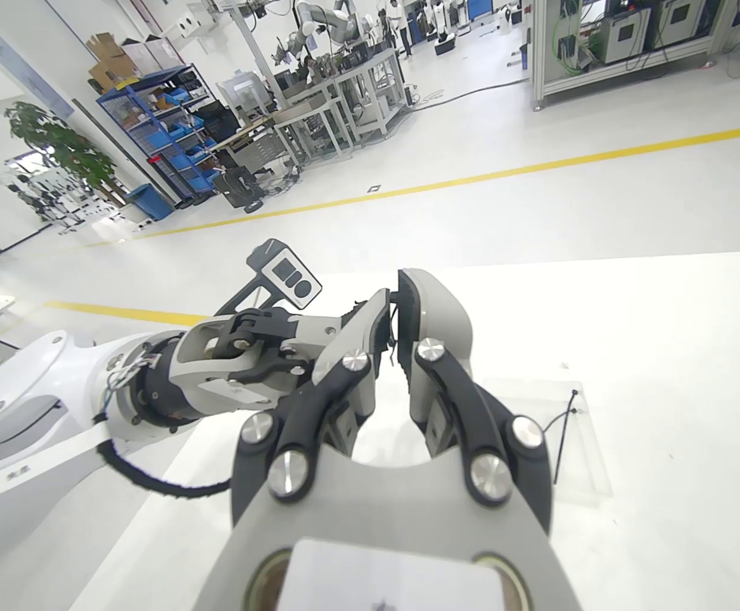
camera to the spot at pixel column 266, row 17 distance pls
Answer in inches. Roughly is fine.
131in

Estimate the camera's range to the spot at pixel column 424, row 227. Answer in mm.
1826mm

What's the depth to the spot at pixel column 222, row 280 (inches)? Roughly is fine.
96in

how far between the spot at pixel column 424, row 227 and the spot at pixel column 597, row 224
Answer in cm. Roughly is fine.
99cm

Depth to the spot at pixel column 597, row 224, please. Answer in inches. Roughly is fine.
50in

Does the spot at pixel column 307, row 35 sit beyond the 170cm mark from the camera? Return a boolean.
true

